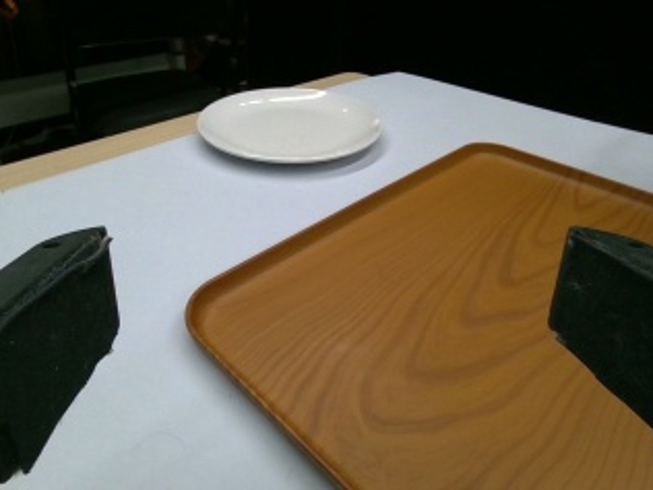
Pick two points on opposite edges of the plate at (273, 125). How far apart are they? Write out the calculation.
Real span ≈ 19.6 cm
Edges: (199, 125), (381, 125)
Span in the image = 381 - 199 = 182 px
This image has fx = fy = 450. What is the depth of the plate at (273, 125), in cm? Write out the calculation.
Depth = focal length · real span / span in the image = 450 · 19.6 / 182 = 48.5 cm
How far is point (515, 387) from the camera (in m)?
0.234
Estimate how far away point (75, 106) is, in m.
1.109
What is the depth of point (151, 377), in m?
0.236
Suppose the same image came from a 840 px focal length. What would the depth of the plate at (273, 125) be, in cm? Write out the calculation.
Depth = focal length · real span / span in the image = 840 · 19.6 / 182 = 90.5 cm
